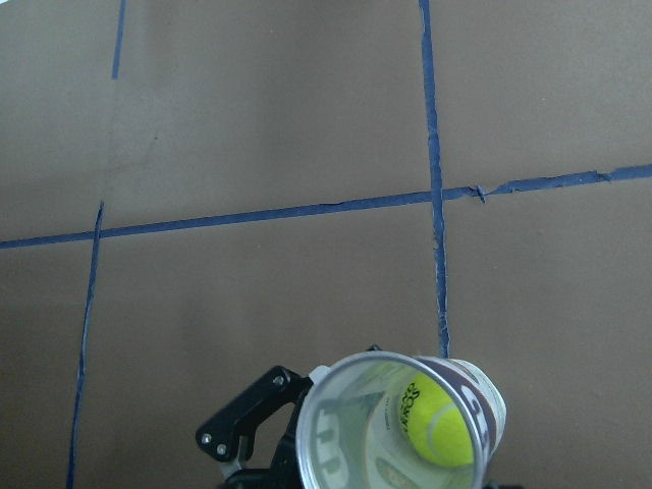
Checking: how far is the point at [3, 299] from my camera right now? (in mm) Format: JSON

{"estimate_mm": 603}

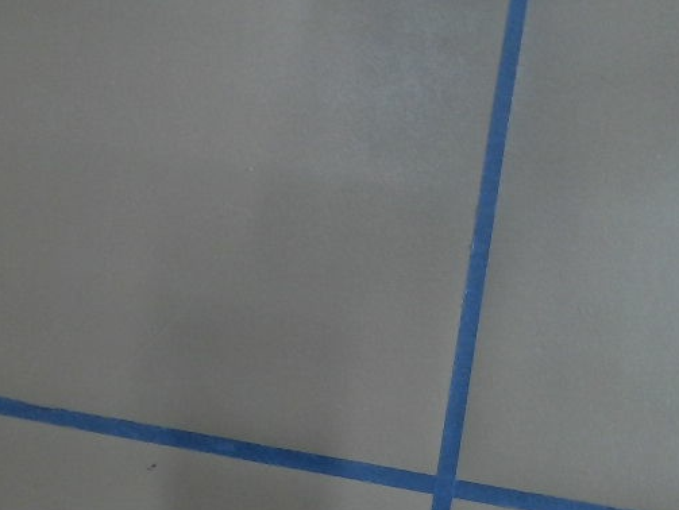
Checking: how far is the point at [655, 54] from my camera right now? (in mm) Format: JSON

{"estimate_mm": 358}

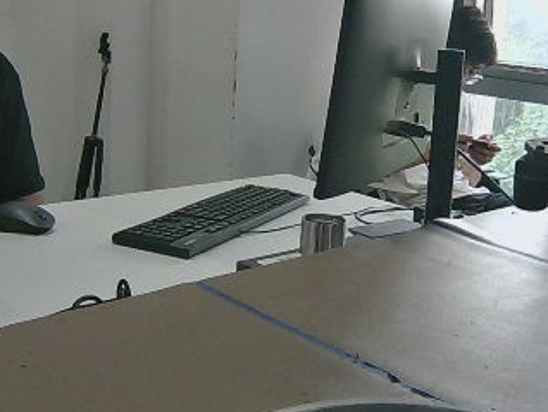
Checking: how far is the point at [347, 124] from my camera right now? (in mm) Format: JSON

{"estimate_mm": 1066}

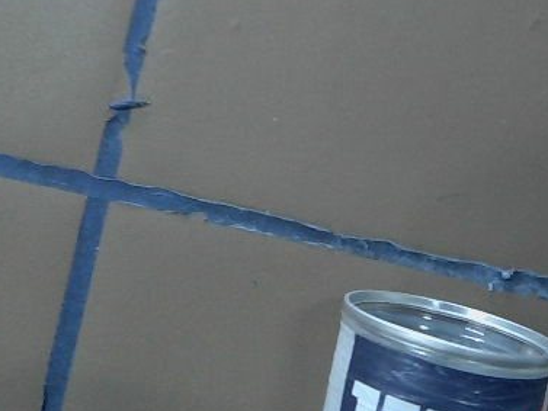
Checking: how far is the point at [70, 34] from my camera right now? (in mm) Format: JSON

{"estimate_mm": 299}

